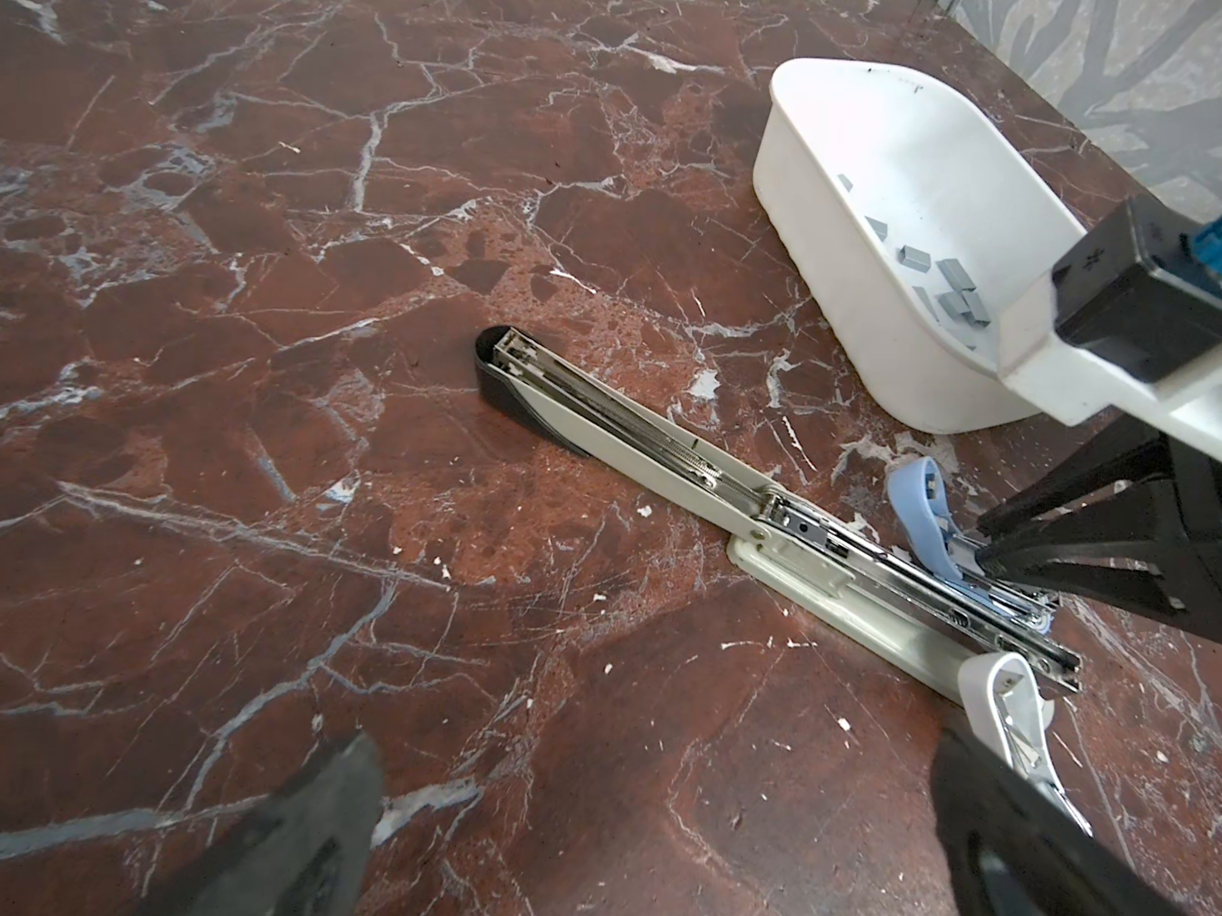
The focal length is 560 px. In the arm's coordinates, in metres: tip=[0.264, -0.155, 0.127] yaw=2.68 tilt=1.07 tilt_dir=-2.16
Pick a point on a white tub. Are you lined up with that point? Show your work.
White tub: at (834, 289)
Where the gripper would land if lowered vertically: (570, 806)
Offset right in the picture ~ 0.128 m
Offset up in the picture ~ 0.232 m
Picture right, in the arm's axes = (cos(yaw), sin(yaw)) = (cos(2.68), sin(2.68)) = (-0.895, 0.445)
Picture up, in the arm's axes = (-sin(yaw), cos(yaw)) = (-0.445, -0.895)
Move = offset right * picture right + offset up * picture up = 0.128 * (-0.895, 0.445) + 0.232 * (-0.445, -0.895) = (-0.218, -0.151) m
Target = tip + move = (0.264, -0.155) + (-0.218, -0.151) = (0.046, -0.306) m
Distance to move = sqrt((-0.218)**2 + (-0.151)**2) = 0.265 m
Lined up (within 0.02 m)? 0.265 >= 0.02, so no
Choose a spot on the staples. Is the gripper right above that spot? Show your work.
Staples: at (954, 302)
Where the gripper would land if lowered vertically: (570, 806)
Offset right in the picture ~ 0.231 m
Offset up in the picture ~ 0.266 m
Picture right, in the arm's axes = (cos(yaw), sin(yaw)) = (cos(2.68), sin(2.68)) = (-0.895, 0.445)
Picture up, in the arm's axes = (-sin(yaw), cos(yaw)) = (-0.445, -0.895)
Move = offset right * picture right + offset up * picture up = 0.231 * (-0.895, 0.445) + 0.266 * (-0.445, -0.895) = (-0.325, -0.135) m
Target = tip + move = (0.264, -0.155) + (-0.325, -0.135) = (-0.061, -0.290) m
Distance to move = sqrt((-0.325)**2 + (-0.135)**2) = 0.352 m
Lined up (within 0.02 m)? 0.352 >= 0.02, so no
